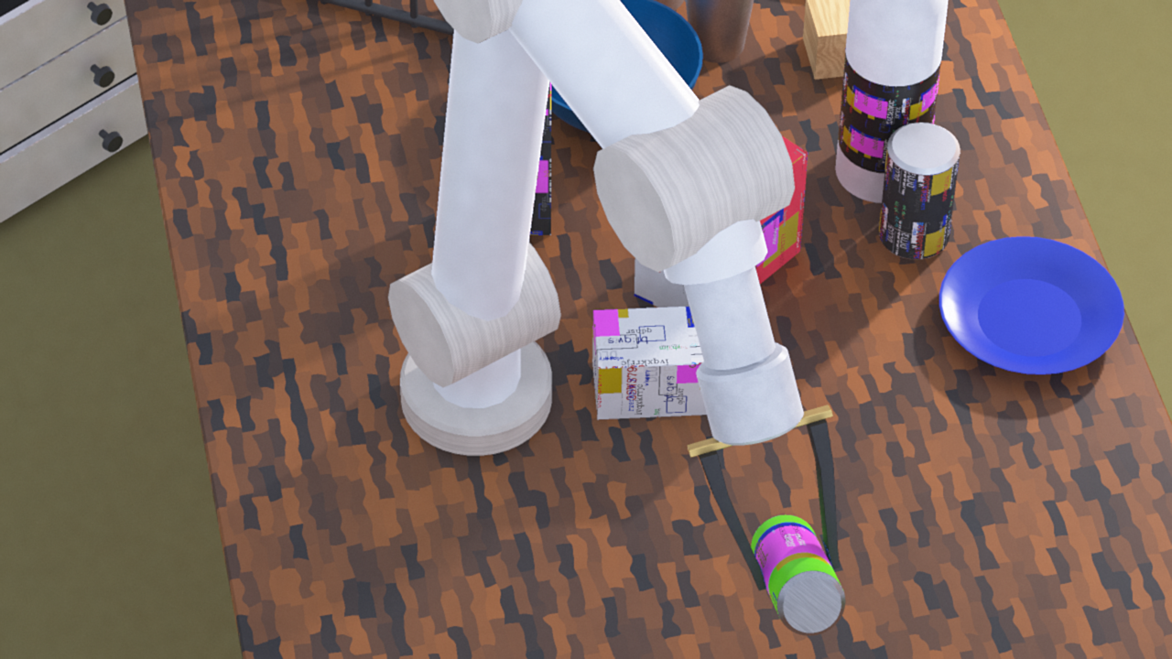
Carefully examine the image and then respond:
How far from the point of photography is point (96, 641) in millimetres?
4037

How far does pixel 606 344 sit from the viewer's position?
3144mm

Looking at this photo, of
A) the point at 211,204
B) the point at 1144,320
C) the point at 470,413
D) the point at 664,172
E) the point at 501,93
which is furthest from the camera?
the point at 1144,320

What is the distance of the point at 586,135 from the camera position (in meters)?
3.414

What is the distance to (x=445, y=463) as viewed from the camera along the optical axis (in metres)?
3.145

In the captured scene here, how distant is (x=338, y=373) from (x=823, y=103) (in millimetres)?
571

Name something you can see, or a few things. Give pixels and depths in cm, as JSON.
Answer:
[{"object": "box", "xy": [646, 363], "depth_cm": 313.0}]

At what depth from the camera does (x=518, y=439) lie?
3149mm

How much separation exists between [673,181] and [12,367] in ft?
6.104

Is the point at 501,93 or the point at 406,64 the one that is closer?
the point at 501,93

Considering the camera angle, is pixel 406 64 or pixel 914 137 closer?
pixel 914 137

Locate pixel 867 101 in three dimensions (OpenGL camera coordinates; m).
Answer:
(0.258, 0.209, -3.266)

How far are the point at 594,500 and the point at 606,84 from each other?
0.573 metres

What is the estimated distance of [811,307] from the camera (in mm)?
3270

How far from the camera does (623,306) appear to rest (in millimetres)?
3270

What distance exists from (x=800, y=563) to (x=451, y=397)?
51.4 cm

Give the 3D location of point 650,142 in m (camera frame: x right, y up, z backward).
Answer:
(0.048, 0.138, -2.630)

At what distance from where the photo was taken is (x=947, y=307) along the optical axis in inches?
127.75
